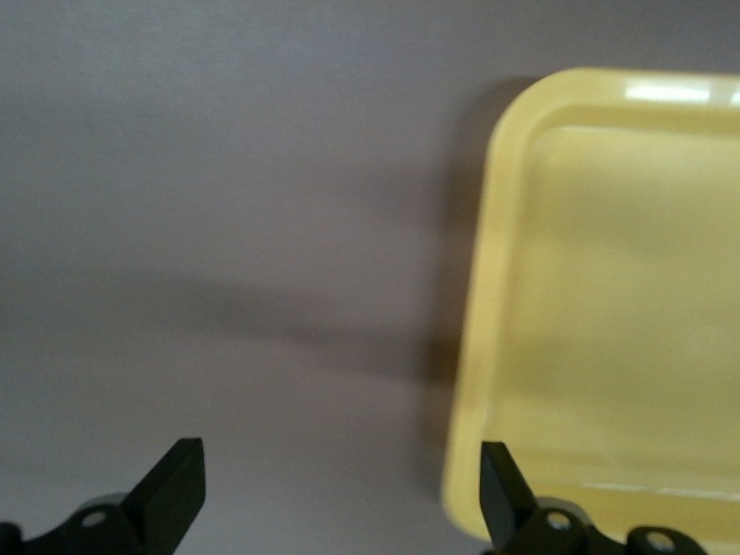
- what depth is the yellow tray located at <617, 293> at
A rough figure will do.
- Roughly 0.25 m.
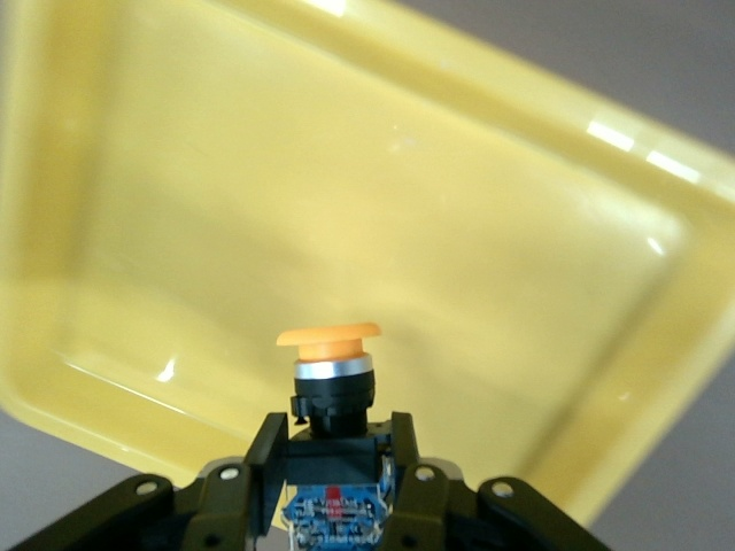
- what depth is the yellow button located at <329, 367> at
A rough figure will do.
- Roughly 0.15 m.
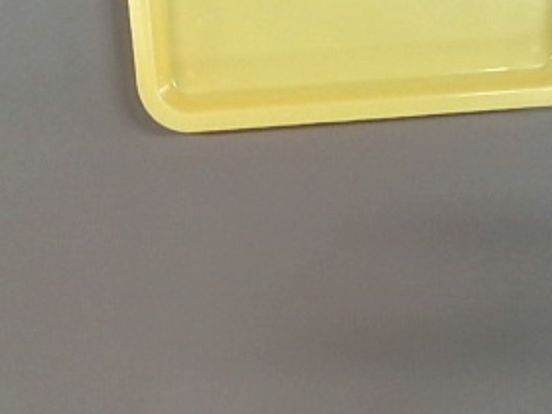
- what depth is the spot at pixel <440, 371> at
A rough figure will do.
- Roughly 0.65 m.
